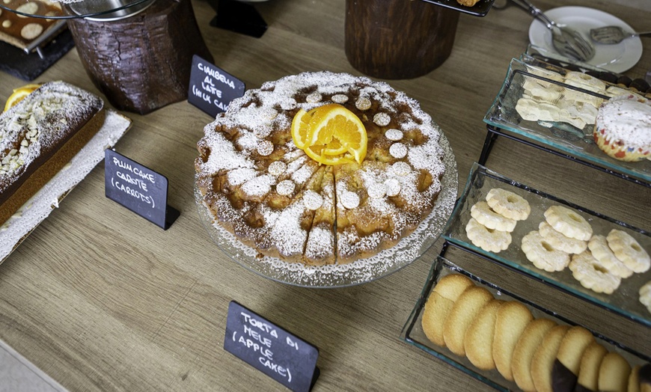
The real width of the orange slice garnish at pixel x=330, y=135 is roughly 0.070 m.
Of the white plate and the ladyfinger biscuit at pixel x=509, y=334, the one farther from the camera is the white plate.
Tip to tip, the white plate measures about 0.174 m.
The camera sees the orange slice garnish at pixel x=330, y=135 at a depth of 0.791 m.
